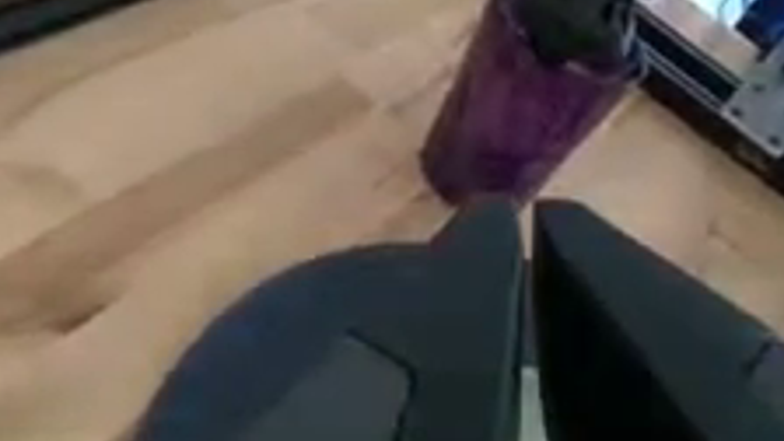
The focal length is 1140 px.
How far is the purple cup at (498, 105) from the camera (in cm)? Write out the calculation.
Actual size ≈ 7.0 cm
Edge pixels: (457, 77), (570, 153)
Size in the image = √((570 - 457)² + (153 - 77)²) = 136 px
Distance = focal length · actual size / size in the image = 1140 · 7.0 / 136 = 58.7 cm
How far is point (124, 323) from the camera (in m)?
0.478
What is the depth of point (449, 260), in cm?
8.6
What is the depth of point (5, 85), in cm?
55.6
